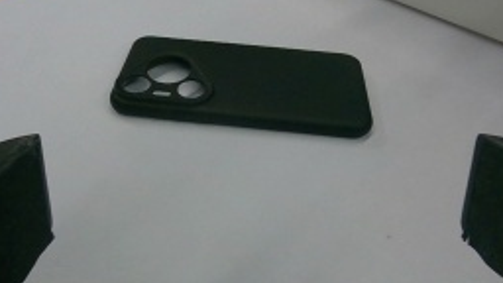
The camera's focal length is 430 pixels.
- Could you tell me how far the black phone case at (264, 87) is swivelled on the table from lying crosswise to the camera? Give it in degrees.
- 2°
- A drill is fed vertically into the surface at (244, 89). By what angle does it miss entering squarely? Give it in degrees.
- 1°
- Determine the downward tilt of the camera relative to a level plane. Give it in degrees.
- 47°
